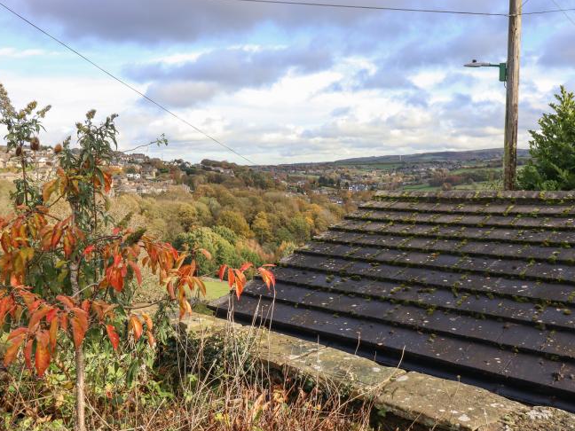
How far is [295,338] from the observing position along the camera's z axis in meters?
3.88

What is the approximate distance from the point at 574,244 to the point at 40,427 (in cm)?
440

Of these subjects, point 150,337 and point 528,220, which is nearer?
point 150,337

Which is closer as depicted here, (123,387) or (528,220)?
(123,387)

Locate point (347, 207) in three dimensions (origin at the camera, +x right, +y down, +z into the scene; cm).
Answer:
(585, -73, 4589)

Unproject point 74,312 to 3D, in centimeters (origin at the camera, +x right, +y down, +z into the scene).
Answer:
(-99, 45, 220)

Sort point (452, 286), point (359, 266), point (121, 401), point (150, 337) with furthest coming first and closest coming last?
point (359, 266)
point (452, 286)
point (121, 401)
point (150, 337)

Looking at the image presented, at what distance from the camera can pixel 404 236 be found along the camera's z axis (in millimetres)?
5135

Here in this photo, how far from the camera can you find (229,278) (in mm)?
2748

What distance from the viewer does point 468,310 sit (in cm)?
360

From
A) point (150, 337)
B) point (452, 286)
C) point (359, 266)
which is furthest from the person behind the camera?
point (359, 266)

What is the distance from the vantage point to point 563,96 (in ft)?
28.4

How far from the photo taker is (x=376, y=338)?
11.9 ft

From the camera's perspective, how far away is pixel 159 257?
105 inches

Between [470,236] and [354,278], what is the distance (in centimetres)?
129

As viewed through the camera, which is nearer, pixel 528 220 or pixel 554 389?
pixel 554 389

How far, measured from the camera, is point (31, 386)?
359 centimetres

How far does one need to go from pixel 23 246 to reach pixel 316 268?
9.48ft

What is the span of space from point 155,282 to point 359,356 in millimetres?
20891

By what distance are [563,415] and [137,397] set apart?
2461 mm

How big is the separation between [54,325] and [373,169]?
37.7 meters

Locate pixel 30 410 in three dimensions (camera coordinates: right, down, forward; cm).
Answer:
(-177, 134, 325)

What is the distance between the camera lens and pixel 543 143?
8.81m
